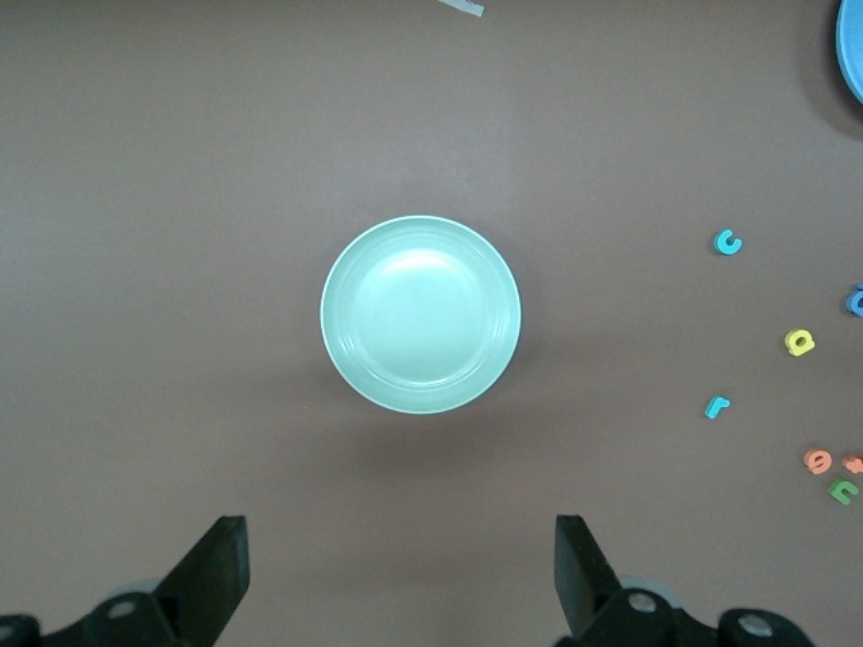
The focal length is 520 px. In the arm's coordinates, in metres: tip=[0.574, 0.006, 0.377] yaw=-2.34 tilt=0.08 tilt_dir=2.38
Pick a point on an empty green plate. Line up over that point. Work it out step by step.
Empty green plate: at (421, 314)
Going straight down, the gripper lands at: (425, 329)
Offset right in the picture ≈ -0.003 m
Offset up in the picture ≈ 0.016 m
Picture right, in the arm's axes = (cos(yaw), sin(yaw)) = (cos(-2.34), sin(-2.34)) = (-0.696, -0.718)
Picture up, in the arm's axes = (-sin(yaw), cos(yaw)) = (0.718, -0.696)
Move = offset right × picture right + offset up × picture up = -0.003 × (-0.696, -0.718) + 0.016 × (0.718, -0.696) = (0.014, -0.009) m
New position = tip + move = (0.574, 0.006) + (0.014, -0.009) = (0.588, -0.003) m
Length of the move = √(0.014² + (-0.009)²) = 0.017 m
Lined up before moving (within 0.02 m)? 0.017 < 0.02, so yes
